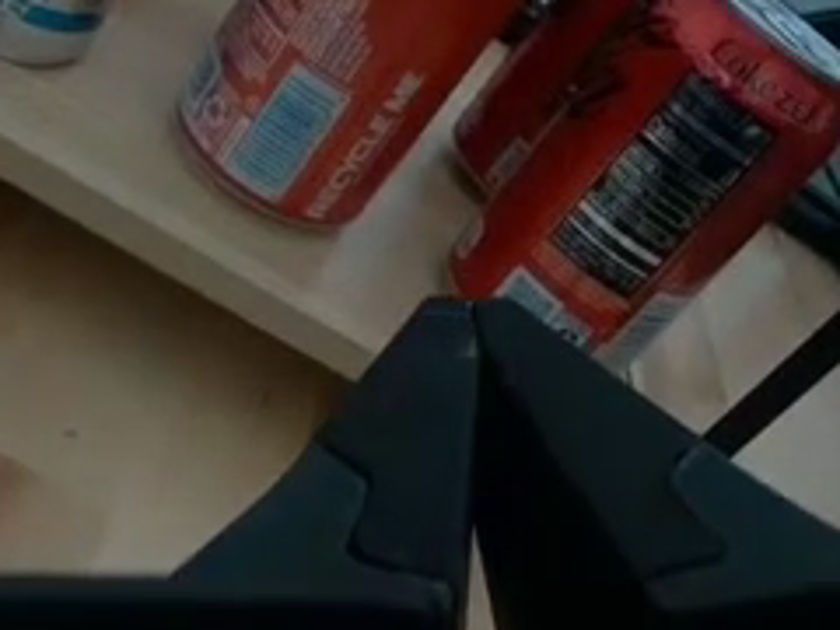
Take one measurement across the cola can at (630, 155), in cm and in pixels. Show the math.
Physical size ≈ 6.3 cm
Opposite edges: (566, 102), (741, 247)
Size in the image = √((741 - 566)² + (247 - 102)²) = 227 px
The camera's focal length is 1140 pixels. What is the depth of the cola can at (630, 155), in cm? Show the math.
Depth = focal length × physical size / size in the image = 1140 × 6.3 / 227 = 31.6 cm
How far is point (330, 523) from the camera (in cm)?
6.3
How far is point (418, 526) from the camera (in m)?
0.063
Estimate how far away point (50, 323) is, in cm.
31.9
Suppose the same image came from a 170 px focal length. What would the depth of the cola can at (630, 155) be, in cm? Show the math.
Depth = focal length × physical size / size in the image = 170 × 6.3 / 227 = 4.7 cm
